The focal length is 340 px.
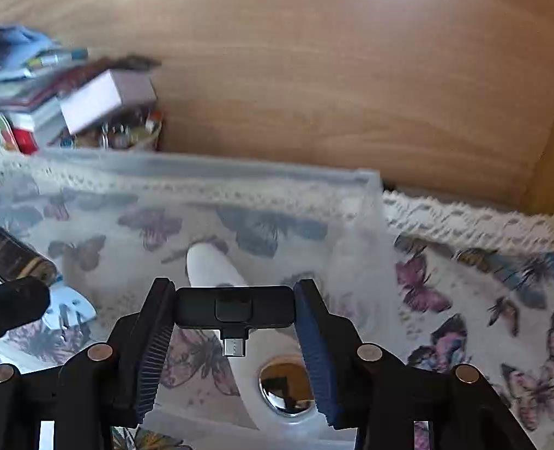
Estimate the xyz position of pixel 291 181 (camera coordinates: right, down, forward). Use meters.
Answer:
(0.012, -0.036, 0.277)

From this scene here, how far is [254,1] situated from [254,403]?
300 mm

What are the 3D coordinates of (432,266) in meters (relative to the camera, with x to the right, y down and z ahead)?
(0.123, 0.033, 0.244)

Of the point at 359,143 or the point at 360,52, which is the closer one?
the point at 360,52

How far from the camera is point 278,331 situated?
0.18 meters

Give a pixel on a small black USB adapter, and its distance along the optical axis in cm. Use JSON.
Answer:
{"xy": [234, 310], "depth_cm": 11.4}

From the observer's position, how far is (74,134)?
0.915 ft

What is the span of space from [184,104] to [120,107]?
0.255 ft

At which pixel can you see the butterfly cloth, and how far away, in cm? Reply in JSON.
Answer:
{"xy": [513, 283], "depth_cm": 22.9}

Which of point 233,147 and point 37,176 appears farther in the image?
point 233,147

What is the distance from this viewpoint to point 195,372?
0.18m

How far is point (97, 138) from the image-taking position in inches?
10.99

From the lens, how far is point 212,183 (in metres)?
0.28

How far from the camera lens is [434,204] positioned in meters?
0.27

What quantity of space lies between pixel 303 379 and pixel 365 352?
73mm

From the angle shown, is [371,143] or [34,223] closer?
[34,223]

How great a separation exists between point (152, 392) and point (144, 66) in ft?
1.04

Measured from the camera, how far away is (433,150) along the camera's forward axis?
314 millimetres

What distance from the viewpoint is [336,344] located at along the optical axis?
8.6cm
